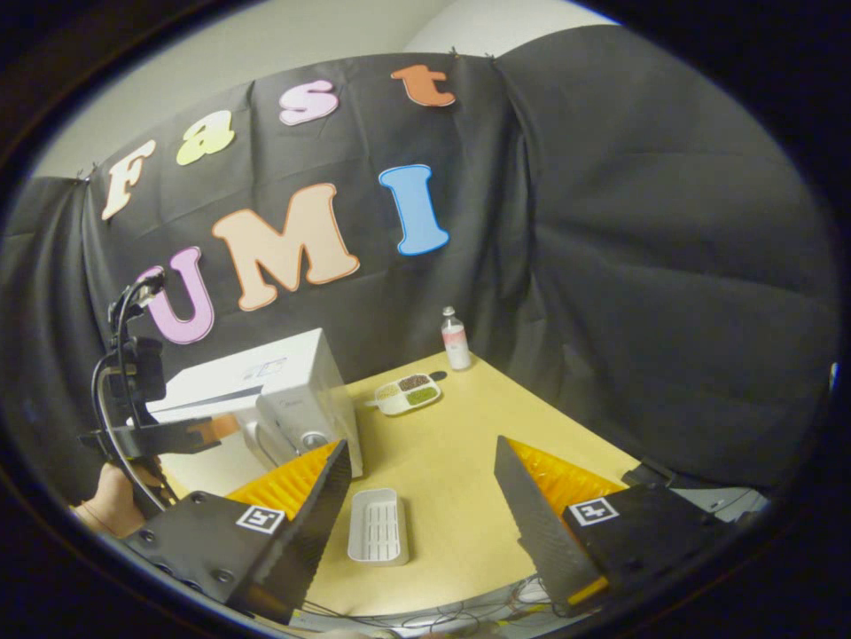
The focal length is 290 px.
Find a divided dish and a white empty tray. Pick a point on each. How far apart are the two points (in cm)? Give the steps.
Divided dish: at (408, 393), depth ≈ 68.8 cm
White empty tray: at (378, 528), depth ≈ 31.6 cm
Offset across the image ≈ 15.3 cm
Depth offset = 68.8 - 31.6 = 37.2 cm
Straight-line distance = √(offset across the image² + depth offset²) = √(15.3² + 37.2²) = 40.2 cm
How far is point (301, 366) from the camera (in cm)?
41.7
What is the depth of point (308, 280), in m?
0.736
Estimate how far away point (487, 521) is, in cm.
30.0
